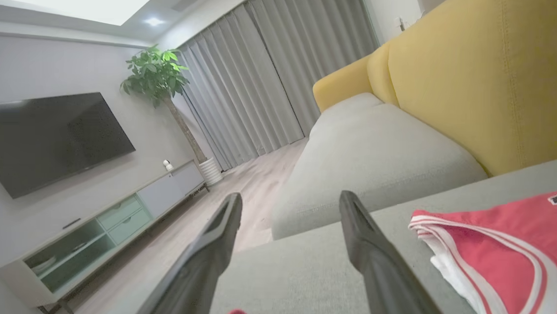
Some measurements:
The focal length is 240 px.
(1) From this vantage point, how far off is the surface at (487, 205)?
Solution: About 0.307 meters.
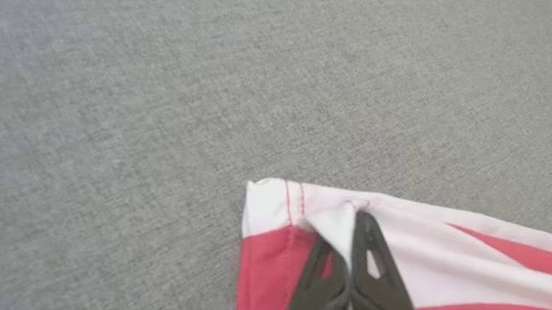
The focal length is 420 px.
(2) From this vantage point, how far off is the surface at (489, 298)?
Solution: About 0.146 meters.
